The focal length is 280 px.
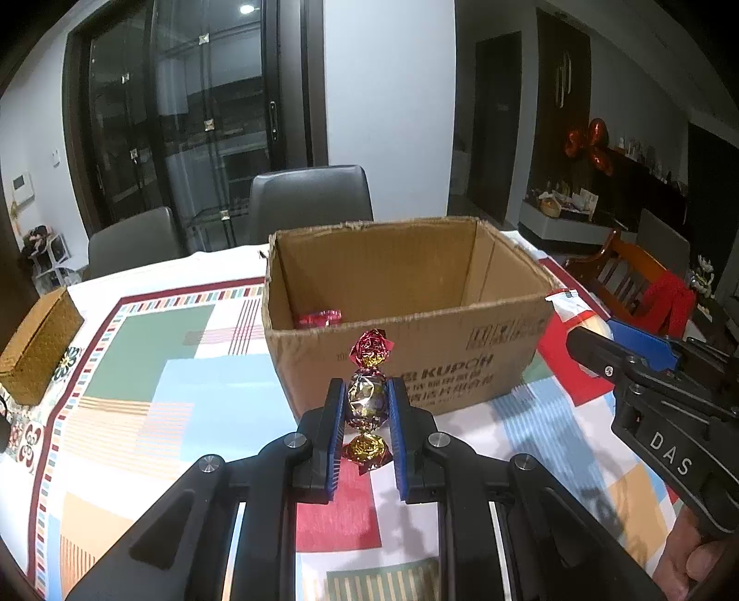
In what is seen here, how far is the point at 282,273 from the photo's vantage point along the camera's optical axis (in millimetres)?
285

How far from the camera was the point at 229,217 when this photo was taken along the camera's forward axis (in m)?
1.347

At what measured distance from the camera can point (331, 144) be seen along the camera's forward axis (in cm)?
108.4

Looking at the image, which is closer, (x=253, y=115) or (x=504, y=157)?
(x=253, y=115)

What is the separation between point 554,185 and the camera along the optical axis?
1.944m

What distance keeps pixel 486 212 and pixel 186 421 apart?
3265mm

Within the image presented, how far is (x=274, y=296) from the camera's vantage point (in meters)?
0.209

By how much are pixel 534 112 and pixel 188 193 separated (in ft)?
8.506

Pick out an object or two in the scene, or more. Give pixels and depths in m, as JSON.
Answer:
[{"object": "bench", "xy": [139, 360], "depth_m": 0.325}, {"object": "foil candy", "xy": [367, 400], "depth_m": 0.106}, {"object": "cardboard box", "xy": [416, 365], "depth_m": 0.200}]

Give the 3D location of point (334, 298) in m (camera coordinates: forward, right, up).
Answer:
(0.321, -0.036, 0.018)

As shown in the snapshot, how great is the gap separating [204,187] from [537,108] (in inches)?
97.44

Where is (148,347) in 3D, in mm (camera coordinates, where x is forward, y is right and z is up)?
(348, -340, -52)

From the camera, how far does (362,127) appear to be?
41.25 inches

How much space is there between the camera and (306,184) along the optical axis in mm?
781

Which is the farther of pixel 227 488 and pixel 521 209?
pixel 521 209

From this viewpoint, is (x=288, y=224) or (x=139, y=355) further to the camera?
(x=288, y=224)

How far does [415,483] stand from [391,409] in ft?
0.122

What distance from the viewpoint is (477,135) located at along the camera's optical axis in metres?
2.664
